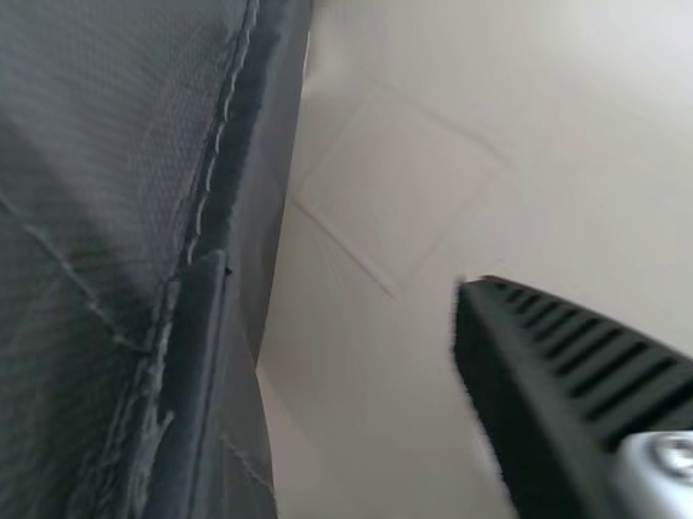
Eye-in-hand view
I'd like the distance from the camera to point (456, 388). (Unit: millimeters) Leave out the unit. 154
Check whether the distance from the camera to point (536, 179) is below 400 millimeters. yes
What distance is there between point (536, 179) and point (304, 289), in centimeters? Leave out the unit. 8.3
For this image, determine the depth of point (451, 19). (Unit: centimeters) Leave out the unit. 19.1
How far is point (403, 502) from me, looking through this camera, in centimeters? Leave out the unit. 15.3
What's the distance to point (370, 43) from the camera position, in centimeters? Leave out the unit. 21.0
